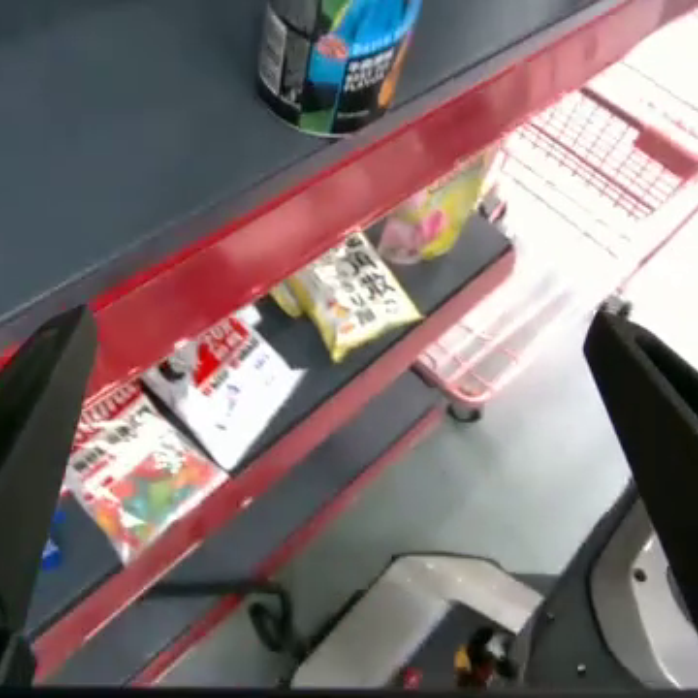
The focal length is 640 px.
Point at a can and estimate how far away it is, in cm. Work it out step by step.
Position in the image: (334, 41)
Edge pixels: (260, 67), (400, 67)
Size in pixels = 400 − 260 = 140 px
Real size ≈ 6.2 cm
Distance from the camera = focal length × real size ÷ size in pixels = 640 × 6.2 ÷ 140 = 28.3 cm
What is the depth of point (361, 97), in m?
0.28
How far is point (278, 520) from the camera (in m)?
1.04
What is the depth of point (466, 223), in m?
0.87
